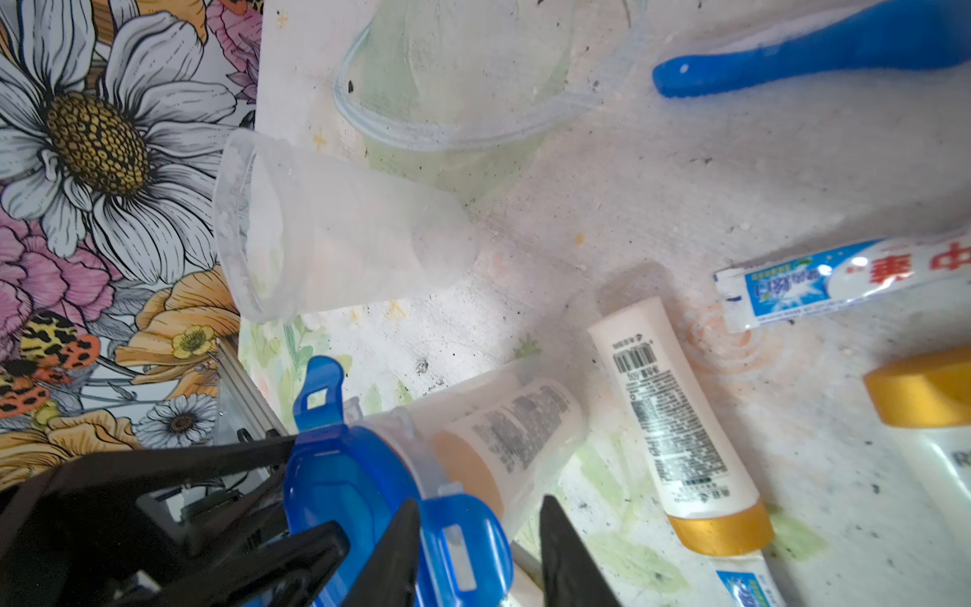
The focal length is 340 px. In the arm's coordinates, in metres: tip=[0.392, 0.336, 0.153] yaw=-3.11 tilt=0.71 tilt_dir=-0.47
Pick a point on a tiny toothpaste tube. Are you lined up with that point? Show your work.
Tiny toothpaste tube: pixel (713, 504)
Spot straight below the gripper: (488, 501)
Offset right in the image ≈ 0.053 m
Offset up in the image ≈ -0.042 m
Image right, in the arm's axes = (cos(yaw), sin(yaw)) = (cos(-3.11), sin(-3.11)) = (-1.000, -0.032)
Image up, in the arm's axes = (-sin(yaw), cos(yaw)) = (0.032, -1.000)
Move = offset right × image right + offset up × image up = 0.053 × (-1.000, -0.032) + (-0.042) × (0.032, -1.000) = (-0.054, 0.040) m
Goal = tip + move = (0.392, 0.336) + (-0.054, 0.040) = (0.338, 0.376) m
Length of the move = √((-0.054)² + 0.040²) = 0.067 m
Lined up (within 0.02 m)? 0.067 ≥ 0.02, so no
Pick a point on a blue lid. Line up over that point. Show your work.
Blue lid: pixel (349, 483)
Spot straight below the gripper: (488, 501)
Offset right in the image ≈ -0.047 m
Offset up in the image ≈ -0.006 m (as if seen from straight overhead; perspective puts the point's pixel above the landing spot)
Image right, in the arm's axes = (cos(yaw), sin(yaw)) = (cos(-3.11), sin(-3.11)) = (-1.000, -0.032)
Image up, in the arm's axes = (-sin(yaw), cos(yaw)) = (0.032, -1.000)
Move = offset right × image right + offset up × image up = -0.047 × (-1.000, -0.032) + (-0.006) × (0.032, -1.000) = (0.047, 0.008) m
Goal = tip + move = (0.392, 0.336) + (0.047, 0.008) = (0.439, 0.344) m
Length of the move = √(0.047² + 0.008²) = 0.048 m
Already lined up (within 0.02 m)? 0.048 ≥ 0.02, so no
